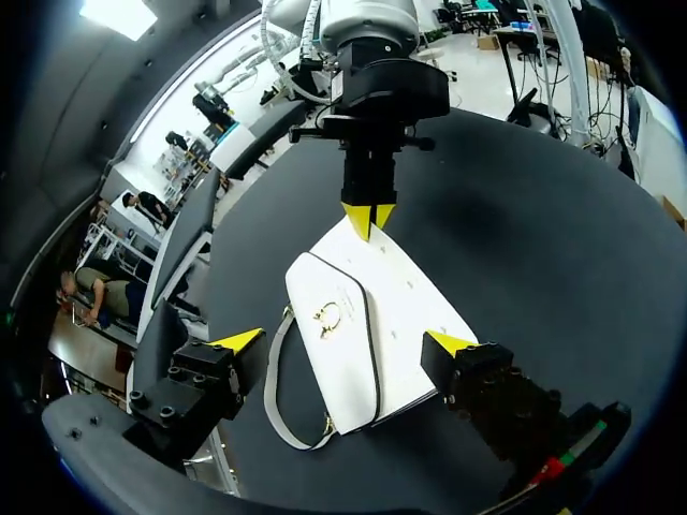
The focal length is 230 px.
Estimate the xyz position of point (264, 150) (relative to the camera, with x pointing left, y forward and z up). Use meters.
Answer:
(0.518, 1.324, 0.692)

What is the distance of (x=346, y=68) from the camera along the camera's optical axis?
0.464ft

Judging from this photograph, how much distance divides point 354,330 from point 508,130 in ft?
1.217

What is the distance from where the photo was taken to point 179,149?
12.529ft

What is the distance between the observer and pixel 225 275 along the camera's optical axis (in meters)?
0.497

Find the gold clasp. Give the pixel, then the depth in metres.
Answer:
(324, 313), 0.207 metres

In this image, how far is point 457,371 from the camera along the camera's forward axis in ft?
0.219

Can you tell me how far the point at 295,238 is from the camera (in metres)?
0.398

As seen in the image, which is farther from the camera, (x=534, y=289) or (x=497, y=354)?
(x=534, y=289)

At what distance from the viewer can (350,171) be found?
0.199 meters

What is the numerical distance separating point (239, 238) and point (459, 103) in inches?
79.54

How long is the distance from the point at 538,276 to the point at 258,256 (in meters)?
0.463

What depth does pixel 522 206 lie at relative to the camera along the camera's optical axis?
19.5 cm

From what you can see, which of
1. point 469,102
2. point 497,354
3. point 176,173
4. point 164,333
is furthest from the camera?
point 176,173

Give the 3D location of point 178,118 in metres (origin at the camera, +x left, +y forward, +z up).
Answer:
(3.585, 3.287, 2.989)

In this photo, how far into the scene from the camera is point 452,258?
222 mm

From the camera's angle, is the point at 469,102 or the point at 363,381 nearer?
the point at 363,381

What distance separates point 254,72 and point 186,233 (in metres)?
1.984
